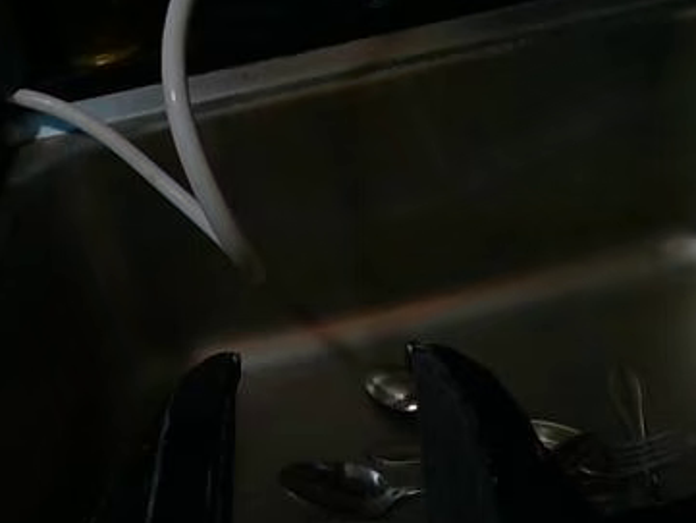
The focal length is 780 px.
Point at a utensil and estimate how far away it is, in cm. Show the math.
Pixel: (346, 487)
Endpoints: (286, 467), (397, 504)
Span in pixels = √((397 − 286)² + (504 − 467)²) = 117 px
Physical span ≈ 7.1 cm
Depth = focal length × physical span / span in pixels = 780 × 7.1 / 117 = 47.3 cm
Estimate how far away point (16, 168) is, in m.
0.46
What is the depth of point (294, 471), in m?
0.48
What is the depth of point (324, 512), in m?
0.46
